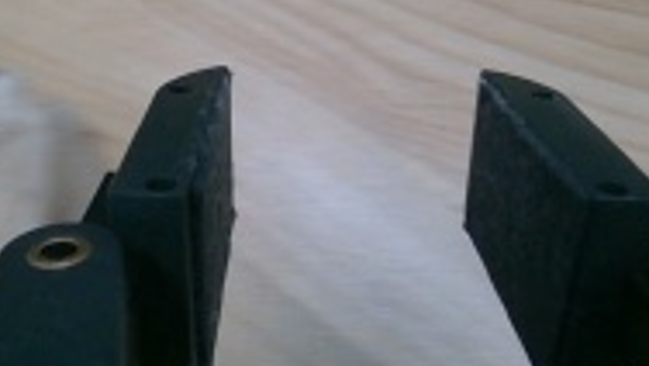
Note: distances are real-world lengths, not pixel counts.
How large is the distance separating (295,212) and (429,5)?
0.066 m

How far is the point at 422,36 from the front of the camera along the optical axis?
17.6cm

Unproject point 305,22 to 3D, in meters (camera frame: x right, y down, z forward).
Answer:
(-0.005, -0.039, 0.179)

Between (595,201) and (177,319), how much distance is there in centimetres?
4.3

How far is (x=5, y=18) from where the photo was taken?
0.183 meters

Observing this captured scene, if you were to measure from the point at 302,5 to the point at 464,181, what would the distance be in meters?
0.062

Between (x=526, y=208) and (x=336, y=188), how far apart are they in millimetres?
69

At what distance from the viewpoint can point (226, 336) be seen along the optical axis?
0.453ft

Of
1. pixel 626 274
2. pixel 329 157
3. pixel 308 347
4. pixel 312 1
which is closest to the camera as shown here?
pixel 626 274

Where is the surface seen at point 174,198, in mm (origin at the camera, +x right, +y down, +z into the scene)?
(-15, 1, 73)

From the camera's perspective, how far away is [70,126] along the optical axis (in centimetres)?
16.4

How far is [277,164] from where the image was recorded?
0.517 ft

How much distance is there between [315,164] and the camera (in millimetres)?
157

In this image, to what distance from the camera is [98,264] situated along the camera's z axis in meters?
0.068

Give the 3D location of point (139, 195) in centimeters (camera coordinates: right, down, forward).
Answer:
(-1.8, 0.1, 7.3)

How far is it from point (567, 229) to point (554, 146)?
0.035 feet

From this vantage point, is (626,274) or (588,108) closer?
(626,274)

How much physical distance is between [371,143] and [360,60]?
2.4cm

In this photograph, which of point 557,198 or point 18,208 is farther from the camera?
point 18,208

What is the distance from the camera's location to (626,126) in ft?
0.528

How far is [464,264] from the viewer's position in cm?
14.4

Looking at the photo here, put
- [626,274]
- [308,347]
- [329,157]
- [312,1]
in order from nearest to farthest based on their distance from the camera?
[626,274] < [308,347] < [329,157] < [312,1]

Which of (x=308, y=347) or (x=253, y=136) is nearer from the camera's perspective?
(x=308, y=347)
